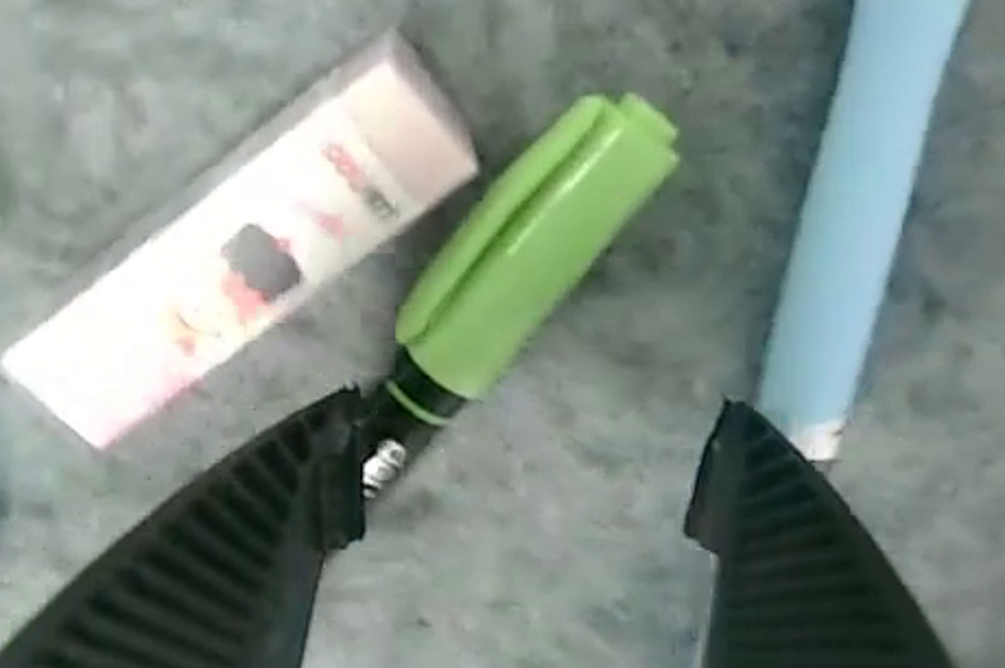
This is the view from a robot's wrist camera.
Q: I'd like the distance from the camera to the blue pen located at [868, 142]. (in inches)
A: About 4.5 in
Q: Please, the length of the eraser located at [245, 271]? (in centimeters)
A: About 6.4 cm
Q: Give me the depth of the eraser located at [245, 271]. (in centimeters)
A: About 11.7 cm
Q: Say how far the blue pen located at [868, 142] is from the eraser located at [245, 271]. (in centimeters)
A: About 7.4 cm
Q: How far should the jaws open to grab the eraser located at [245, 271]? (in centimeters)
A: About 1.7 cm
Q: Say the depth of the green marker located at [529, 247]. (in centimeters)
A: About 11.6 cm
